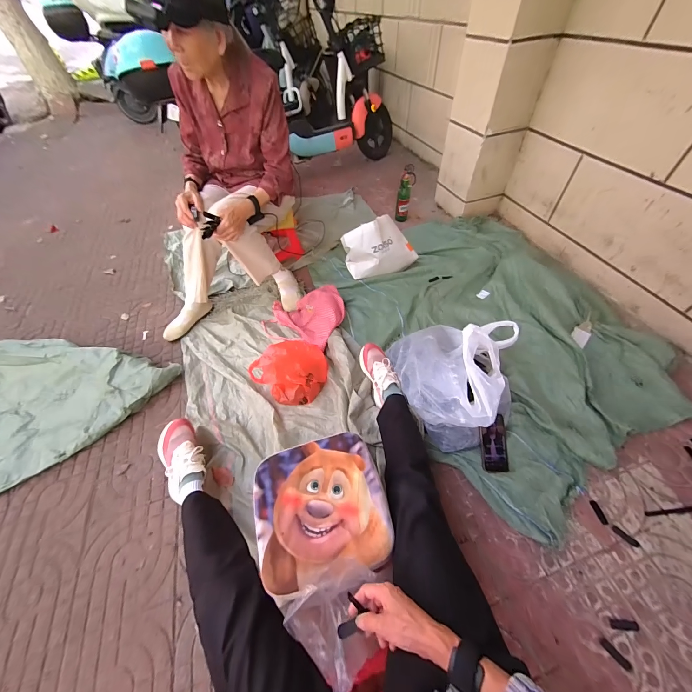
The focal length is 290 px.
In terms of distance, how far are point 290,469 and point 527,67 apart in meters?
1.748

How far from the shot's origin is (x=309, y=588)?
0.497m

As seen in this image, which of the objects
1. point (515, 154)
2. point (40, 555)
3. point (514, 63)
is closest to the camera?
point (40, 555)

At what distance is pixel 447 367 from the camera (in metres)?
0.792

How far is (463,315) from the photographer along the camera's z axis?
1.255 metres

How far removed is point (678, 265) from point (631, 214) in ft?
0.813

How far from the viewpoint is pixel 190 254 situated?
3.690 ft

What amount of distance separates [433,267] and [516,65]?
832 millimetres

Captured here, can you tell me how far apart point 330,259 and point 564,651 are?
152.4cm

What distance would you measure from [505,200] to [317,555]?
1872mm

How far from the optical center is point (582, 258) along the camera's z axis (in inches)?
53.22

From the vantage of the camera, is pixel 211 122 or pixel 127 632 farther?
pixel 211 122

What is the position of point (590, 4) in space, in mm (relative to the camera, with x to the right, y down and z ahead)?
(878, -1227, 1050)

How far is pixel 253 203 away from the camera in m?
1.064

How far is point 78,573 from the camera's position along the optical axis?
777mm

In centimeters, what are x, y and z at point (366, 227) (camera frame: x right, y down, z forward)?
(8.9, -50.8, 125.1)

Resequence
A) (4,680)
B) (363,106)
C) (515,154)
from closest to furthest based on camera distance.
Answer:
(4,680), (515,154), (363,106)

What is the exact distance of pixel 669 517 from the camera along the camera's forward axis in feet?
2.592

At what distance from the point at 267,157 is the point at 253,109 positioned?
0.479 feet

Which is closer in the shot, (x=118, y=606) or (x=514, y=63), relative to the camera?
(x=118, y=606)

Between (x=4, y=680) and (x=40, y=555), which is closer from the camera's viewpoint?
(x=4, y=680)

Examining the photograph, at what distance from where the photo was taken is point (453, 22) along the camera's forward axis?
5.803 ft
